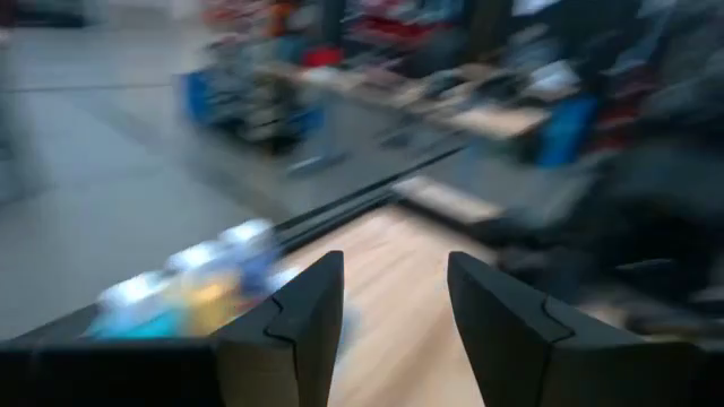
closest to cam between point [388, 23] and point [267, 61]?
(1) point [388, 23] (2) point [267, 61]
(2)
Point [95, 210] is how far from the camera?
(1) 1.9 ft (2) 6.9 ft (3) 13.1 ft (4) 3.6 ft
(2)
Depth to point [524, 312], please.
0.2 ft
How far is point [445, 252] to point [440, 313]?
0.5 ft
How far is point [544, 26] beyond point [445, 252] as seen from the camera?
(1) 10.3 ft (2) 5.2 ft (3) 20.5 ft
(1)
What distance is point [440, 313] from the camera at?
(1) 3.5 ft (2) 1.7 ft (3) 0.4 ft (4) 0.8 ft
(2)
